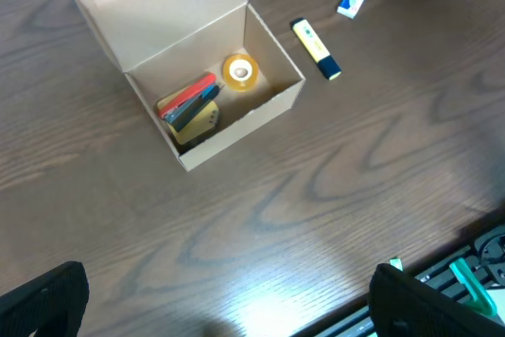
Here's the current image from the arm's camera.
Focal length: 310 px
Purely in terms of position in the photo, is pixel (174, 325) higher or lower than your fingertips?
Pixel (174, 325) is lower in the photo.
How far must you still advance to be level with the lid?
Along the gripper's pointing direction, the lid lies ahead of the fingertips by 387 millimetres.
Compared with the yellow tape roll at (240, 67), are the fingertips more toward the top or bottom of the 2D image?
The fingertips are closer to the bottom edge than the yellow tape roll at (240, 67).
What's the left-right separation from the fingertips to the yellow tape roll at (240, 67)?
Taken left-right from the claw, the yellow tape roll at (240, 67) is located 24 millimetres right.
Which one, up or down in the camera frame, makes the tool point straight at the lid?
Per the wrist feed, pointing the jaws at the lid needs a move up.
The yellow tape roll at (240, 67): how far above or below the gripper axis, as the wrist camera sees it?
The up/down move of the end effector in its own frame that lines it up with the yellow tape roll at (240, 67) is 4 millimetres up.
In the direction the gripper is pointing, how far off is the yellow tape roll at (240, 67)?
The approach depth from the fingertips to the yellow tape roll at (240, 67) is about 438 millimetres.
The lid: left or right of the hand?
To bring the tool in line with the lid, nudge it left.
